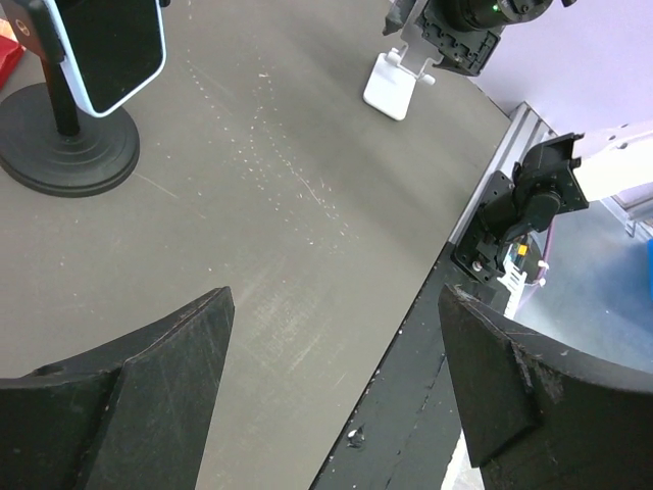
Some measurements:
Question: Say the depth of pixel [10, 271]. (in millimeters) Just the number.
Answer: 304

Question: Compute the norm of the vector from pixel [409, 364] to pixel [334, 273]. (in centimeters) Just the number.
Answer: 12.8

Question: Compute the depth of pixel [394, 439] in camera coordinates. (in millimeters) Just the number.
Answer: 388

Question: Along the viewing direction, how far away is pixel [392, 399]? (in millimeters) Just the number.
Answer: 403

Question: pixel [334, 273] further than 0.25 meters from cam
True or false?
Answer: true

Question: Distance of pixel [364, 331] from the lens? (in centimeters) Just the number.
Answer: 42.1

